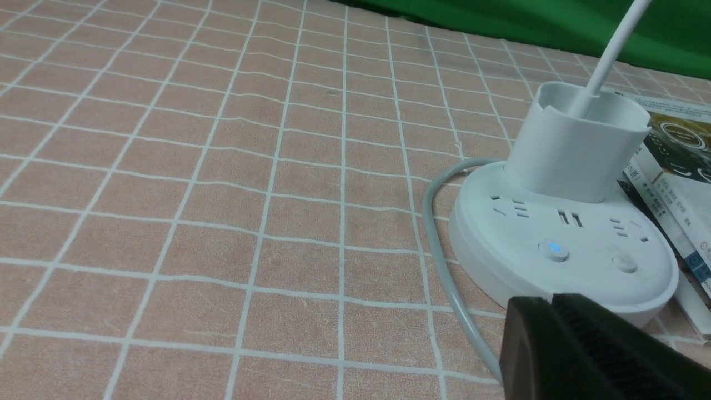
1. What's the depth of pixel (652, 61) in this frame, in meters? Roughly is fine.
0.64 meters.
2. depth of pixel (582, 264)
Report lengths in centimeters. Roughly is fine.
28 centimeters.
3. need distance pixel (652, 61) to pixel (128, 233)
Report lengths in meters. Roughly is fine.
0.64 meters.
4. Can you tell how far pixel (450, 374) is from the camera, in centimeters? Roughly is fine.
25 centimeters.
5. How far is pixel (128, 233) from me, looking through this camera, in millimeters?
290 millimeters.
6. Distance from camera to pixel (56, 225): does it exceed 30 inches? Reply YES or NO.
NO.
